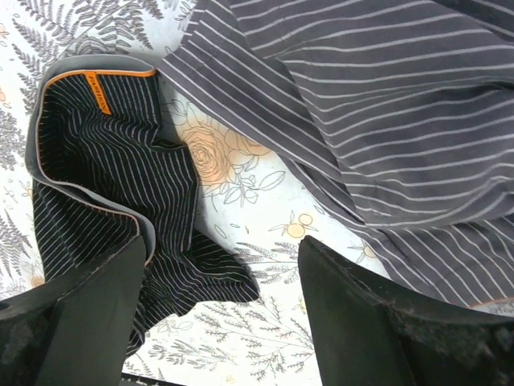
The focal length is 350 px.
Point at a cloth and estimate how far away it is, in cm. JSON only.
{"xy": [115, 176], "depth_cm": 25.2}
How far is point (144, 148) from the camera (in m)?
0.23
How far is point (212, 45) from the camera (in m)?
0.19
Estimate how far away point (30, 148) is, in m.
0.23
